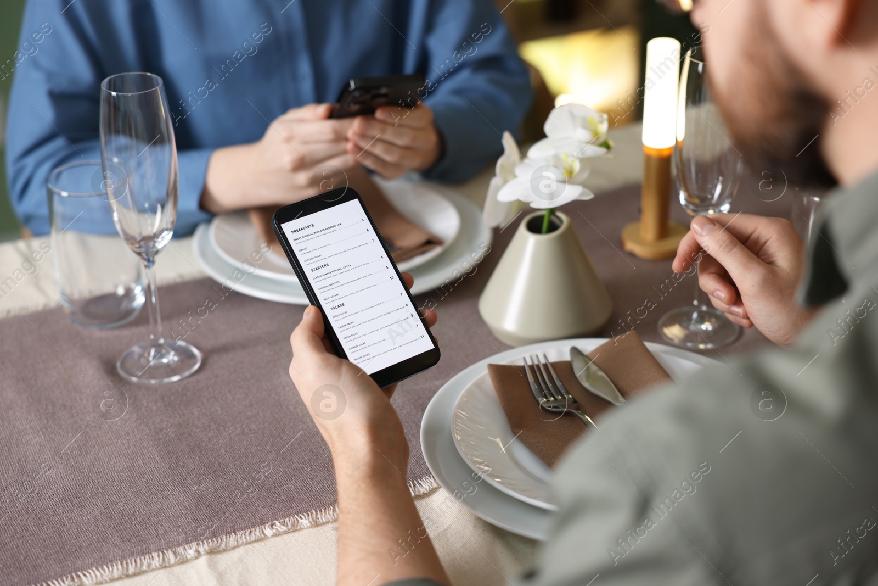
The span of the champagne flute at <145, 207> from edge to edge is 0.053 m.
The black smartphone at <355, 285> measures 0.065 m across.
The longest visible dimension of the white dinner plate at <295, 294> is 0.261 m.
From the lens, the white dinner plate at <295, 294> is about 1.041 m away.
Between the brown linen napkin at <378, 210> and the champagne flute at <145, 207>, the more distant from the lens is the brown linen napkin.
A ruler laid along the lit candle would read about 0.206 m.
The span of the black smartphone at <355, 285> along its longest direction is 0.156 m.
